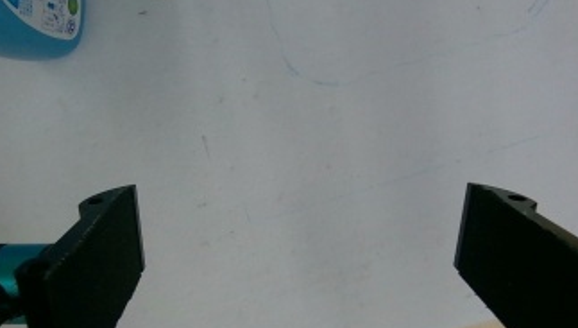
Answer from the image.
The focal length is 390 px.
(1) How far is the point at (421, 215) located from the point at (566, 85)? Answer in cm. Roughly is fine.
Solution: 13
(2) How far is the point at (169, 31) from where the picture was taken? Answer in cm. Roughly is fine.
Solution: 24
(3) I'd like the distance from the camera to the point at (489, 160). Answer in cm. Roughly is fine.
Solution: 27
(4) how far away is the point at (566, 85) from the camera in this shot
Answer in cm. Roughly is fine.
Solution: 27
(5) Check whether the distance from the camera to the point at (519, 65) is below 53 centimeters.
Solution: Yes
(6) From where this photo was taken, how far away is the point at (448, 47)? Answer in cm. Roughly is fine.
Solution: 26
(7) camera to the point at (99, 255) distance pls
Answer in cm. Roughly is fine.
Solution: 7
